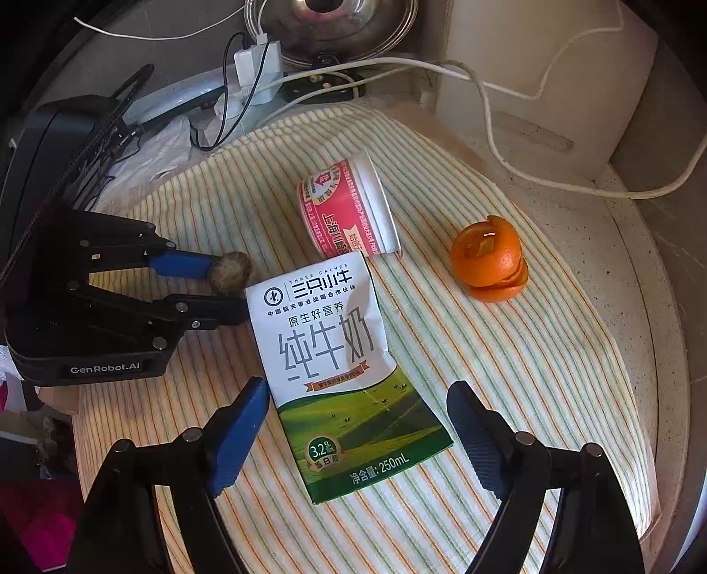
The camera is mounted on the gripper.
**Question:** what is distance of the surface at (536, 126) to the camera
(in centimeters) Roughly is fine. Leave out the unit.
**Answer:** 24

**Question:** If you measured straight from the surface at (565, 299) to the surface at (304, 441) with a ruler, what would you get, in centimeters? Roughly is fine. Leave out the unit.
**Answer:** 21

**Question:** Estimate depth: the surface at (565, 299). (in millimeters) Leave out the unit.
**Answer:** 170

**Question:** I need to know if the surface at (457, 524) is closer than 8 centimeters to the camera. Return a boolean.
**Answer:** False

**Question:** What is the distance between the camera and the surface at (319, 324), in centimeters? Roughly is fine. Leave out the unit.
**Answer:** 13

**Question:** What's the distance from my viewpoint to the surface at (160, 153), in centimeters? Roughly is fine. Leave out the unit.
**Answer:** 28

